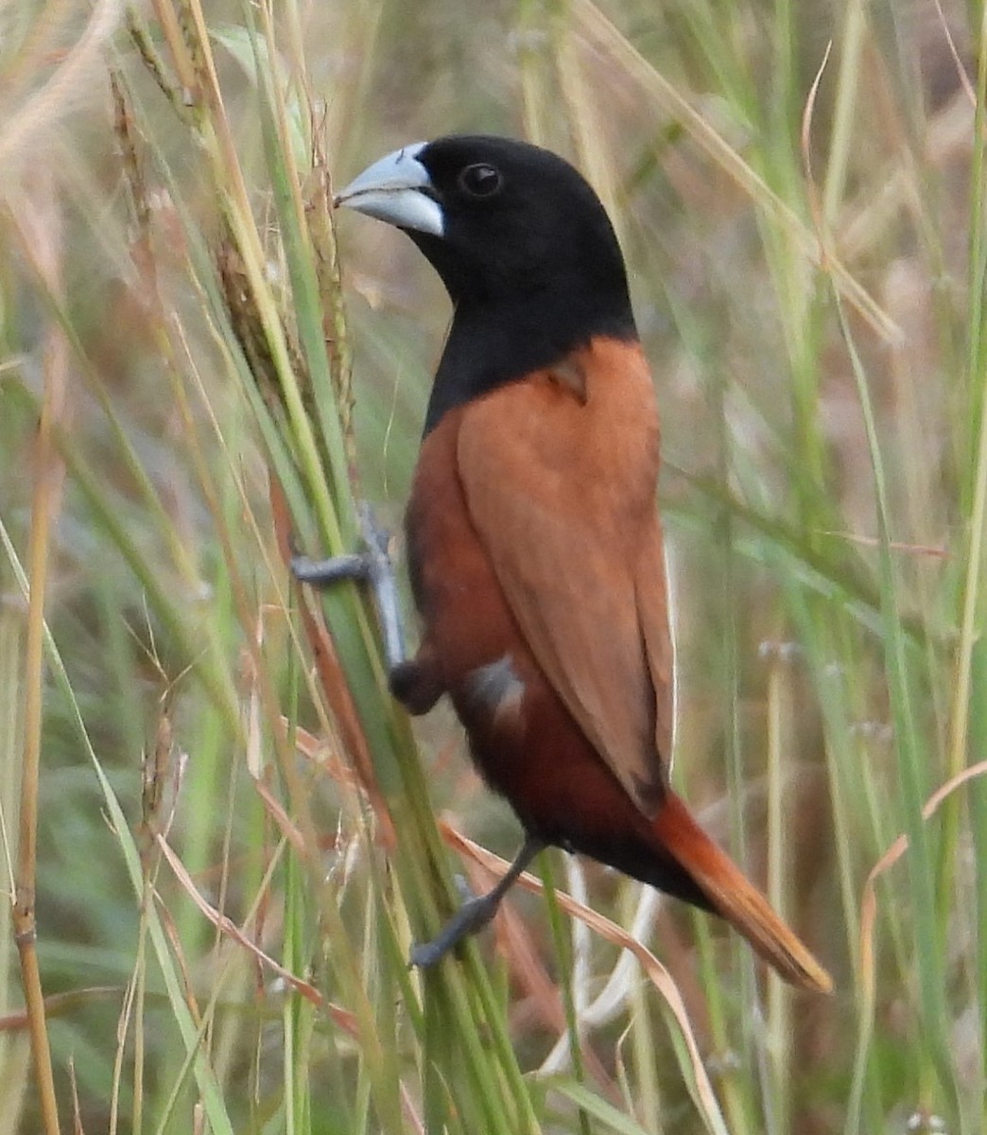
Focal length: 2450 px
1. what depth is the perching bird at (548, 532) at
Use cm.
28 cm
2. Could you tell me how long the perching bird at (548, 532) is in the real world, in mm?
105 mm
